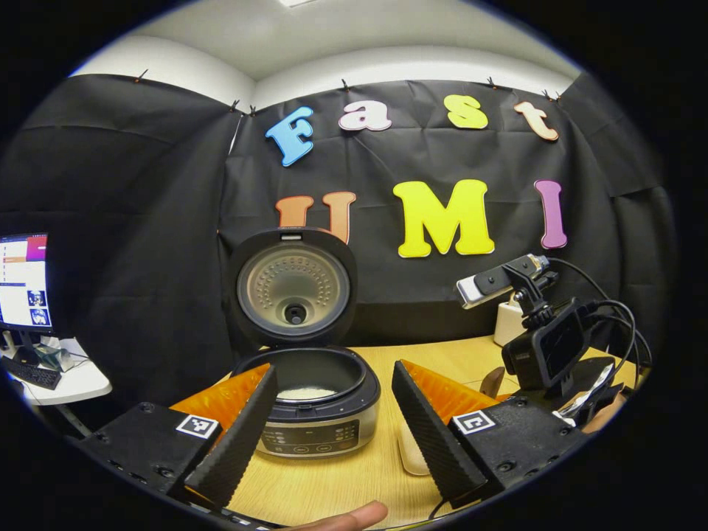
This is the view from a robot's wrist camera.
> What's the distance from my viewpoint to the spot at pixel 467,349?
63.0cm
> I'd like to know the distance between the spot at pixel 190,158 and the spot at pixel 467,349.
132.3cm
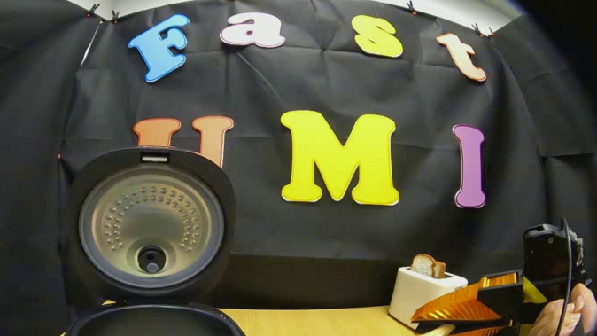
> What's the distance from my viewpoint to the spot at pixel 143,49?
85.1cm
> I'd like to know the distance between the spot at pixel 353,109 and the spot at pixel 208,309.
69.0cm
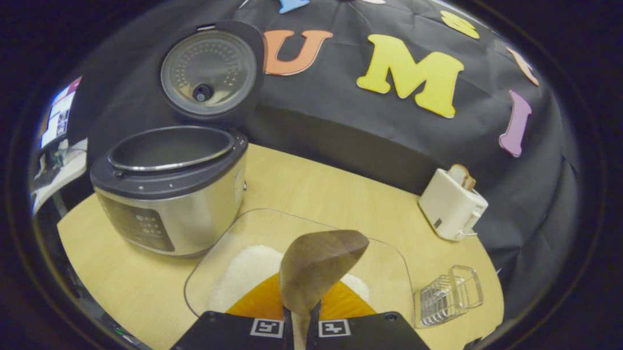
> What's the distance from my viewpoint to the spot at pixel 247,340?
4.0cm
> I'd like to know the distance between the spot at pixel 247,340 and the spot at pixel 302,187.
46.4cm
